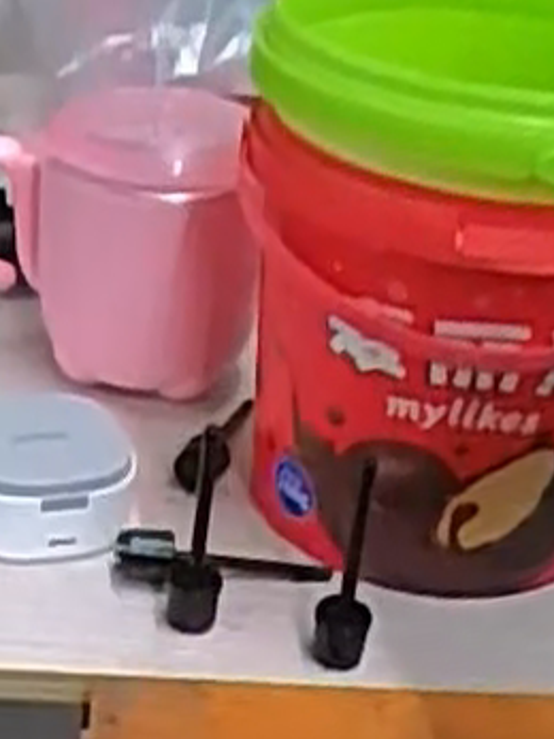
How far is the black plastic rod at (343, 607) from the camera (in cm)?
43.0
